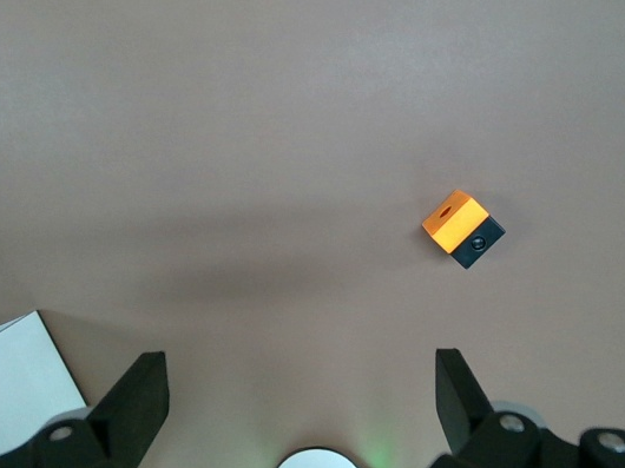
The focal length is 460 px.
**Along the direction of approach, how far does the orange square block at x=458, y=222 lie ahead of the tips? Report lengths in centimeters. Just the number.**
40.9

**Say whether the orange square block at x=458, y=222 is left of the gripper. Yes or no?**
No

